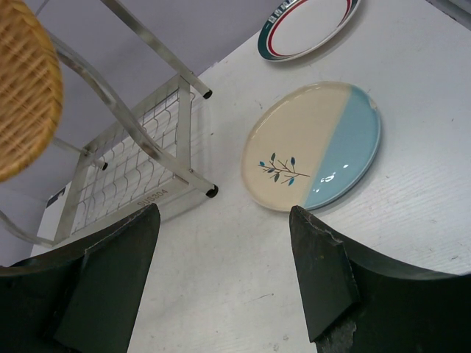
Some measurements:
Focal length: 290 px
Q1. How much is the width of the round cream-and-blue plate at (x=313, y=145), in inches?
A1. Somewhere near 7.9 inches.

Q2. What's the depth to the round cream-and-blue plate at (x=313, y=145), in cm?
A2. Approximately 39.2 centimetres.

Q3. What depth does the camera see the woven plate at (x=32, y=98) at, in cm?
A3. It's about 22.3 centimetres away.

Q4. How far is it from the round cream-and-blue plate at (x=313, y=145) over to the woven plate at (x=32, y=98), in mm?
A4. I get 314 millimetres.

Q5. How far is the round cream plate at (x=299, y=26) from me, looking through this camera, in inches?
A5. Maybe 21.1 inches.

